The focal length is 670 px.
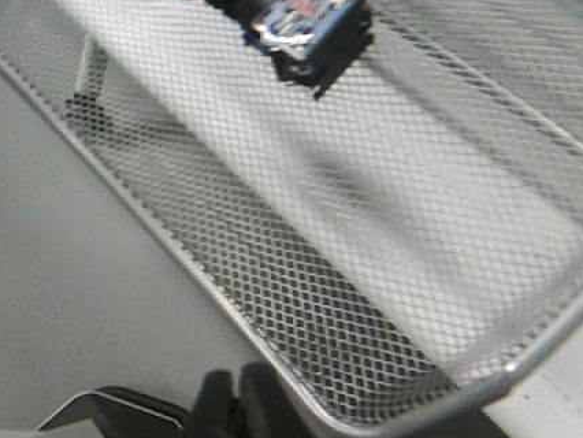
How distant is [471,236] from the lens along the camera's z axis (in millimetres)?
308

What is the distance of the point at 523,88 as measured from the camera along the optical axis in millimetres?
291

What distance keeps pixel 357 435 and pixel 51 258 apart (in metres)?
1.10

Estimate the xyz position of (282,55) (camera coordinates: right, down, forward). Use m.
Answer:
(-0.003, -0.054, 0.224)

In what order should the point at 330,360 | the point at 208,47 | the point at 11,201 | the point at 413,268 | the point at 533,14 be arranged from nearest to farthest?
the point at 330,360, the point at 413,268, the point at 533,14, the point at 208,47, the point at 11,201

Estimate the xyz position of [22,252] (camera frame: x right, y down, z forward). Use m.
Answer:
(-0.492, 0.061, 1.200)

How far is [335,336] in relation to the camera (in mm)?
227

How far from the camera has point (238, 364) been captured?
3.479ft

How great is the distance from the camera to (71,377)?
43.04 inches

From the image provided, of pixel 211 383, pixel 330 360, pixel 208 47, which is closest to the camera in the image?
pixel 211 383

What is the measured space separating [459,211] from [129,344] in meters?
0.88

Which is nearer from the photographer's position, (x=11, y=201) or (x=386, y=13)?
(x=386, y=13)

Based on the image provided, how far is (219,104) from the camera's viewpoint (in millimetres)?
359

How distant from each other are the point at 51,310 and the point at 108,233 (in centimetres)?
16.7

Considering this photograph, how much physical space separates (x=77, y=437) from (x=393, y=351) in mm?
753

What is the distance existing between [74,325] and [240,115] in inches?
34.66

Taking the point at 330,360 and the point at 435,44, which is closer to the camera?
the point at 330,360

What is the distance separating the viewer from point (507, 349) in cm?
17.3

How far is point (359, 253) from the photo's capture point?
12.33 inches

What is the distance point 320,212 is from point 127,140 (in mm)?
110

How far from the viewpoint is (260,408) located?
94 mm

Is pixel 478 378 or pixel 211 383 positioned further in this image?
pixel 478 378

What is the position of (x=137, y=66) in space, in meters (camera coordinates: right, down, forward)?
(-0.088, -0.088, 0.384)
